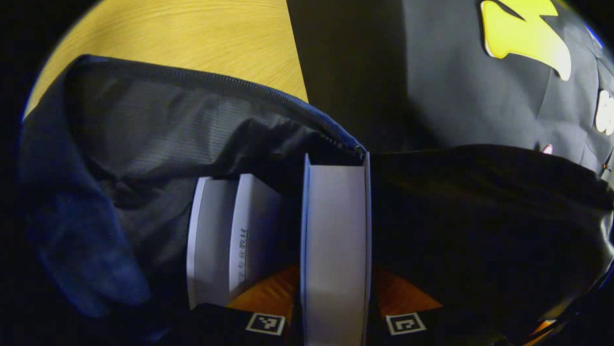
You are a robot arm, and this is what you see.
Distance of the pale blue book at column 335, row 250 from the lens?

It's 109 millimetres away.

Distance of pixel column 360, row 110 from the lens?

It's 330 millimetres away.

Distance of pixel column 318, row 87 from the lens?

It's 316 millimetres away.

Distance of pixel column 193, row 253 from the lens?

It's 119 millimetres away.

Distance of pixel column 364, row 193 from the lens?

It's 117 millimetres away.

Distance of pixel column 428, row 112 from the lens?

It's 292 millimetres away.

